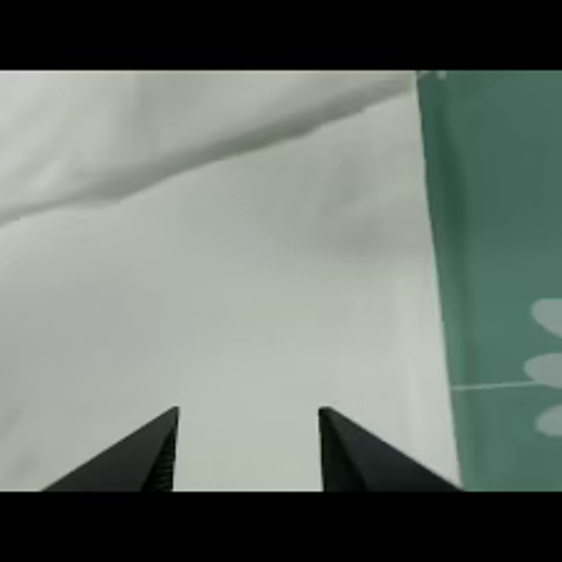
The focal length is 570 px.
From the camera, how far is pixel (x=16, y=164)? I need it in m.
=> Estimated at 0.340m.
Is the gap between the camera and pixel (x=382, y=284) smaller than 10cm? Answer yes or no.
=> No.
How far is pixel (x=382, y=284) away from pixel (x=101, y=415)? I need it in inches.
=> Roughly 8.2in.
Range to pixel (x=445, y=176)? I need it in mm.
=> Close to 209mm.
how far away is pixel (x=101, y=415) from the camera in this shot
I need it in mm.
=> 362mm from the camera.
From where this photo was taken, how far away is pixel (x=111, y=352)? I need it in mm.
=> 340mm, roughly.
